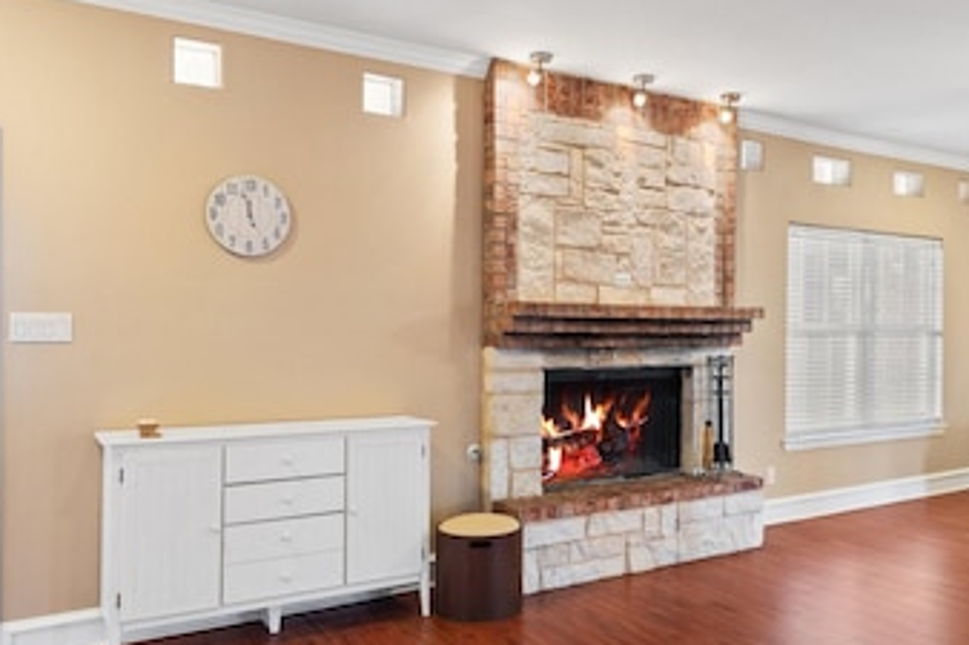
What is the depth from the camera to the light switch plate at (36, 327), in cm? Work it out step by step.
Edge pixels: (8, 328), (73, 327)
Actual size across the line of sight: about 28.1 cm
Apparent size = sqrt((73 - 8)^2 + (328 - 327)^2) = 65 px
Focal length: about 840 px
Depth = focal length * actual size / apparent size = 840 * 28.1 / 65 = 363.1 cm
